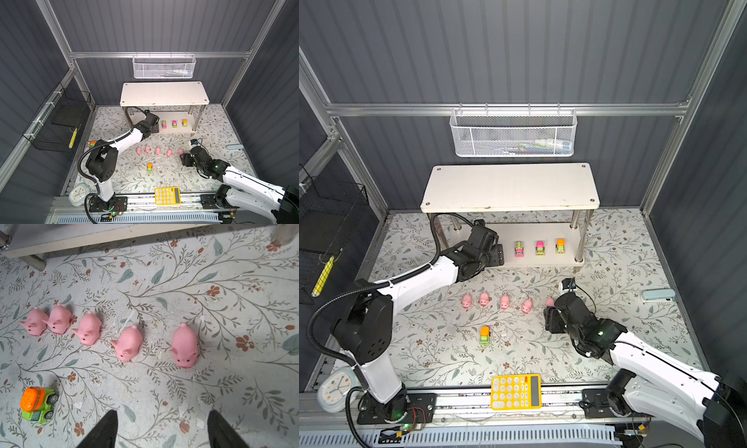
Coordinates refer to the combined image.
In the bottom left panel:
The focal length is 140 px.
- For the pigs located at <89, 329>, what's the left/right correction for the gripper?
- left by 10.9 cm
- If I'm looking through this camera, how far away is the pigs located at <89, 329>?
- 21.6 cm
